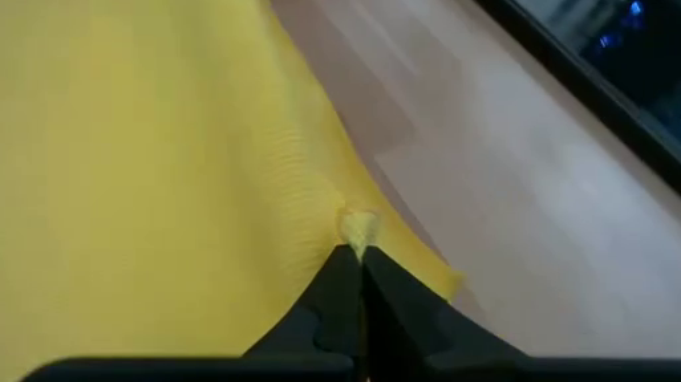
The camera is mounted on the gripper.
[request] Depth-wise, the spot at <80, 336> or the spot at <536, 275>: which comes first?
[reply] the spot at <80, 336>
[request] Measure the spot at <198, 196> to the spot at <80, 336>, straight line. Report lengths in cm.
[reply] 7.0 cm
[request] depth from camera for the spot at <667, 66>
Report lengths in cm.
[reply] 240.5 cm
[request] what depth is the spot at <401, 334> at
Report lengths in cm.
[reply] 6.4 cm
